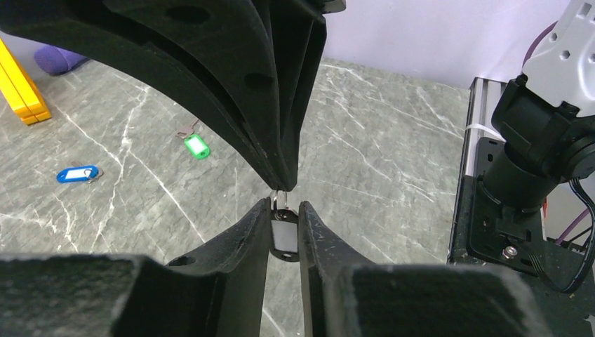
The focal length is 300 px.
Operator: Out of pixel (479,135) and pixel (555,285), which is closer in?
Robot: pixel (555,285)
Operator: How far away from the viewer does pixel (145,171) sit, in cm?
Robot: 38.5
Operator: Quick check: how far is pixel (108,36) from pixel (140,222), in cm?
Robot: 31.0
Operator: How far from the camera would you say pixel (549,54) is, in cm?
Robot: 24.0
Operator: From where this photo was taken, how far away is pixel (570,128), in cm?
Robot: 23.7
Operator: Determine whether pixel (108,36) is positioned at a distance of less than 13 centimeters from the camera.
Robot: yes
